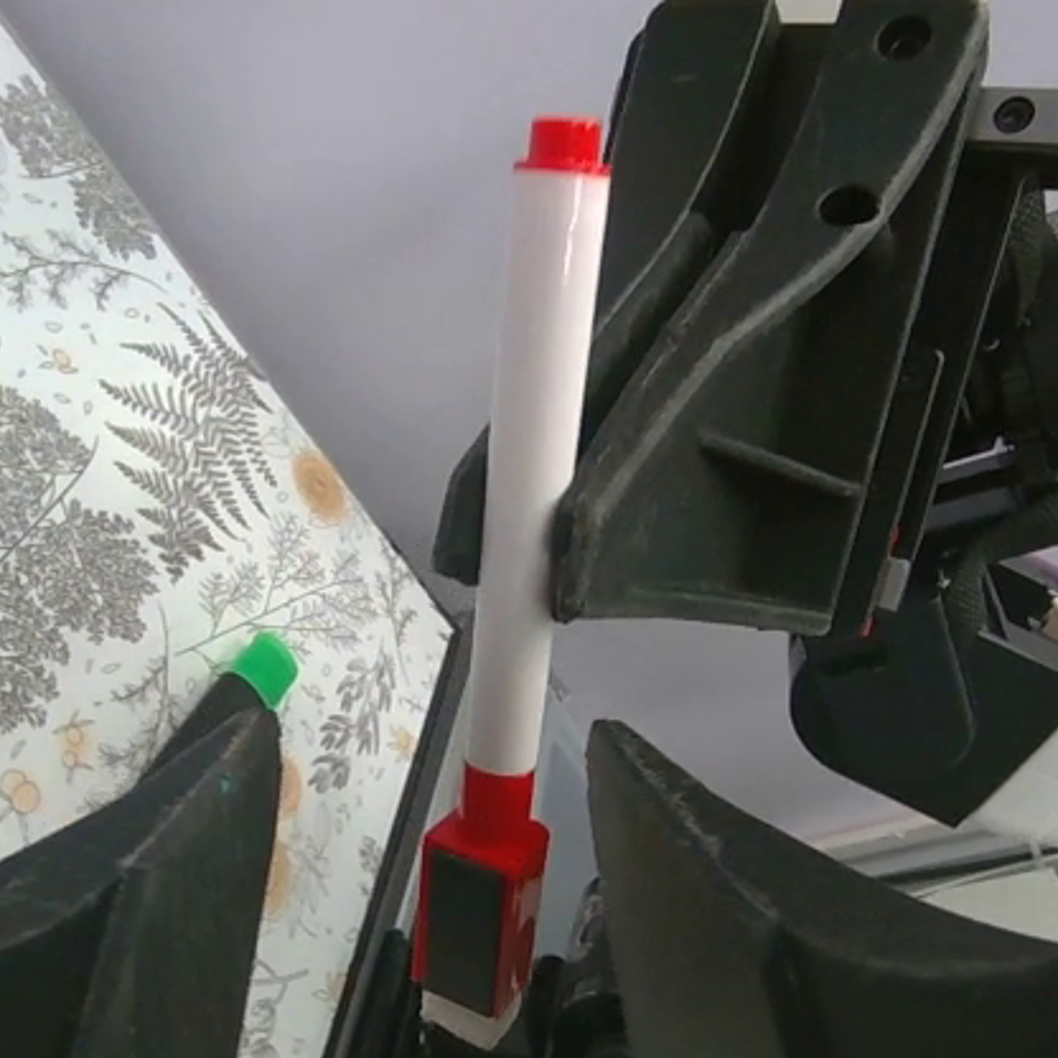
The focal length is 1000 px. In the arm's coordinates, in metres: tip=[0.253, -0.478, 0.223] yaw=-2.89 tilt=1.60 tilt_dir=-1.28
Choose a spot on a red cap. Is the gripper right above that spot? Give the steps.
Red cap: at (565, 146)
Where the gripper would land: (431, 740)
Gap right in the picture ≈ -0.061 m (as if seen from straight overhead; perspective puts the point's pixel right of the landing spot)
Gap up in the picture ≈ 0.007 m
Picture right, in the arm's axes = (cos(yaw), sin(yaw)) = (cos(-2.89), sin(-2.89)) = (-0.969, -0.249)
Picture up, in the arm's axes = (-sin(yaw), cos(yaw)) = (0.249, -0.969)
Move = gap right × picture right + gap up × picture up = -0.061 × (-0.969, -0.249) + 0.007 × (0.249, -0.969) = (0.061, 0.008) m
Goal = tip + move = (0.253, -0.478) + (0.061, 0.008) = (0.314, -0.470) m
Length of the move = √(0.061² + 0.008²) = 0.062 m
Lined up (within 0.02 m)? 0.062 ≥ 0.02, so no
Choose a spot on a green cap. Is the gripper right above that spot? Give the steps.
Green cap: at (265, 662)
Where the gripper would land: (431, 740)
Gap right in the picture ≈ 0.117 m (as if seen from straight overhead; perspective puts the point's pixel left of the landing spot)
Gap up in the picture ≈ 0.179 m
Picture right, in the arm's axes = (cos(yaw), sin(yaw)) = (cos(-2.89), sin(-2.89)) = (-0.969, -0.249)
Picture up, in the arm's axes = (-sin(yaw), cos(yaw)) = (0.249, -0.969)
Move = gap right × picture right + gap up × picture up = 0.117 × (-0.969, -0.249) + 0.179 × (0.249, -0.969) = (-0.069, -0.203) m
Goal = tip + move = (0.253, -0.478) + (-0.069, -0.203) = (0.184, -0.681) m
Length of the move = √((-0.069)² + (-0.203)²) = 0.214 m
Lined up (within 0.02 m)? 0.214 ≥ 0.02, so no
